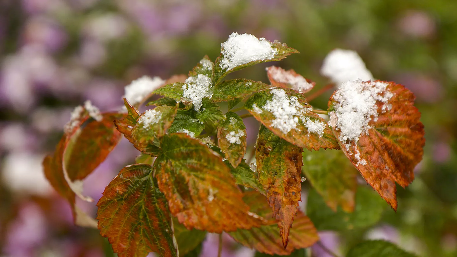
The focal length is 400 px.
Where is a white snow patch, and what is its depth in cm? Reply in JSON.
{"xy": [358, 108], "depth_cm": 17.8}
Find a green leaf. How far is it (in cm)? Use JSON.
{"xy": [280, 176], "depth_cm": 17.2}
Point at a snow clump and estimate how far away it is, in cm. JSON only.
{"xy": [245, 50], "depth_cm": 18.5}
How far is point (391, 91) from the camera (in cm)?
18.3
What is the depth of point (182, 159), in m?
0.17
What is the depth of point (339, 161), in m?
0.26
